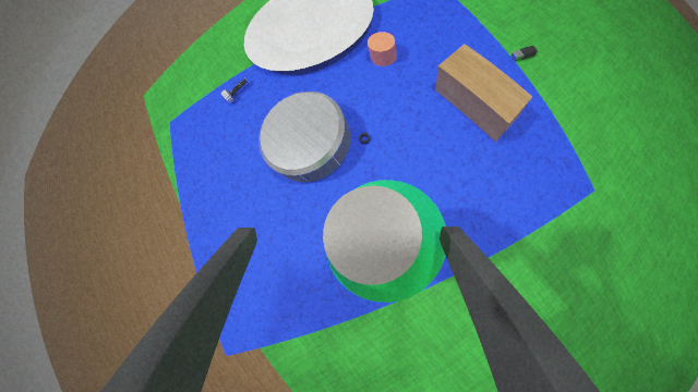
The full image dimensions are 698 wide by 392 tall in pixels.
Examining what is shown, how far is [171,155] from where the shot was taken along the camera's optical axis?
0.321m

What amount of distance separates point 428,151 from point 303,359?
0.232 meters

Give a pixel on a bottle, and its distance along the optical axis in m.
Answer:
(384, 241), 0.081 m

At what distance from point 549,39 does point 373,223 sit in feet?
1.157

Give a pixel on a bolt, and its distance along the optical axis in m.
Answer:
(233, 92), 0.301 m

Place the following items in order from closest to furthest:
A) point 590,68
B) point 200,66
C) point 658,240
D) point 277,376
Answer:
point 658,240 → point 590,68 → point 200,66 → point 277,376

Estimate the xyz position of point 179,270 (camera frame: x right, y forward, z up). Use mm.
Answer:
(-955, 1331, -421)

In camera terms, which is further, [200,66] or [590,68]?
[200,66]

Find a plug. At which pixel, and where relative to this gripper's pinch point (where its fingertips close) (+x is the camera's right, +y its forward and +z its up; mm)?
[525,52], offset (194, 130, 172)

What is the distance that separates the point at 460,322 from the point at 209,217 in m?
0.279

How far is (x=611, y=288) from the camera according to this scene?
0.182m

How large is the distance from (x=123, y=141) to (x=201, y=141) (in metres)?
2.155

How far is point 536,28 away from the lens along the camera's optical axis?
25.0 centimetres

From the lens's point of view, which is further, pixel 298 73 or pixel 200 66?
pixel 200 66

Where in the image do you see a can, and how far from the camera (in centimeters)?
(304,136), 24.0 centimeters

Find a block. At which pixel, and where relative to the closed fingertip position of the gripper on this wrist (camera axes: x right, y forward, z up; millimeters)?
(481, 92), offset (113, 102, 103)

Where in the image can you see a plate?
[304, 32]

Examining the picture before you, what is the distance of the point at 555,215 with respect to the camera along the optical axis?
0.211 meters

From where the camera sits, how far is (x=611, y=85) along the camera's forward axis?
8.48 inches

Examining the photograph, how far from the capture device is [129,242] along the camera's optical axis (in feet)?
4.824

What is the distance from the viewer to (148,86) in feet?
5.724

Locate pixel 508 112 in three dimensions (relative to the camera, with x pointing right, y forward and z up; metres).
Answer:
(0.133, 0.199, 0.069)

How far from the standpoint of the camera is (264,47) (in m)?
0.308
